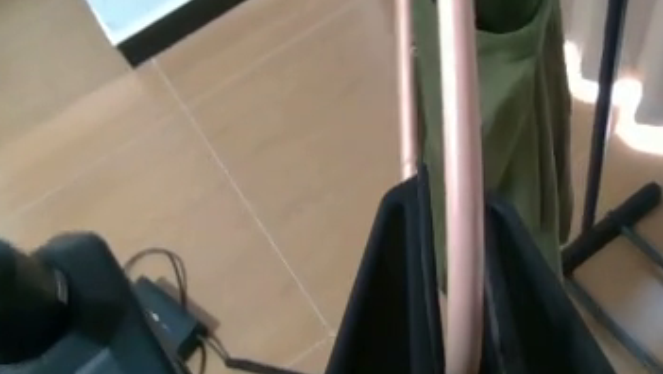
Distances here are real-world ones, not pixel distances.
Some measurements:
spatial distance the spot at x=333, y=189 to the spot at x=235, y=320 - 0.4 meters
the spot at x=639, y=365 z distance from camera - 1.0 meters
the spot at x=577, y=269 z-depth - 1.2 meters
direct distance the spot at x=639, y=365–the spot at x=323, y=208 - 0.8 meters
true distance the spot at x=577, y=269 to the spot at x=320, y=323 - 0.6 meters
